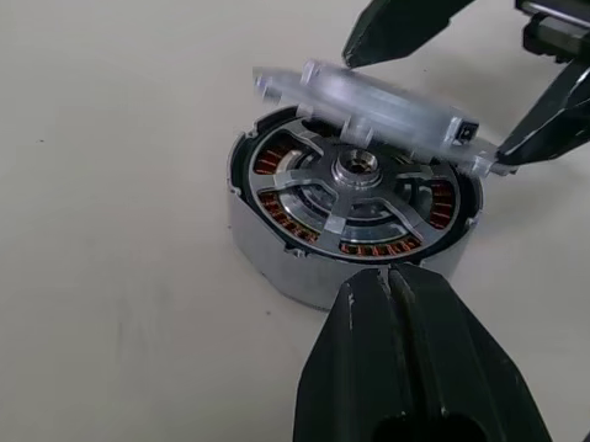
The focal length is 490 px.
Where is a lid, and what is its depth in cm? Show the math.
Location: (371, 110)
Endpoints: (254, 73), (495, 158)
Size in pixels = sqrt((495 - 254)^2 + (158 - 73)^2) = 256 px
Real size: about 7.5 cm
Depth = focal length * real size / size in pixels = 490 * 7.5 / 256 = 14.4 cm
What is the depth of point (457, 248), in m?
0.155
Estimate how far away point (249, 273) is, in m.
0.161
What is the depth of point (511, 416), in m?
0.062
